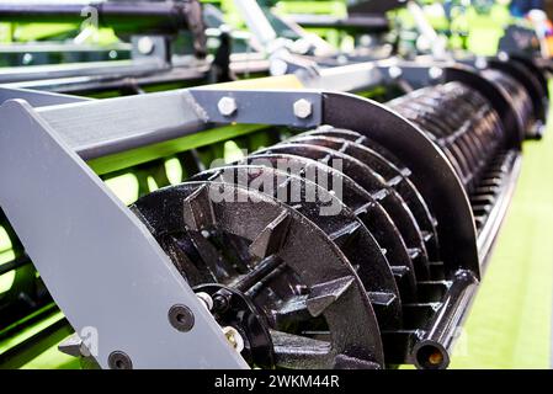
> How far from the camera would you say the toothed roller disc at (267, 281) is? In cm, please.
about 183.9 cm
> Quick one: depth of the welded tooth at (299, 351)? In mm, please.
about 1759 mm
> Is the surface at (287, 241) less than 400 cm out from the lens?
yes
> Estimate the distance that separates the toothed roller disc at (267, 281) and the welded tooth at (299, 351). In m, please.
about 0.143 m
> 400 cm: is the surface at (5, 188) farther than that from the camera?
no
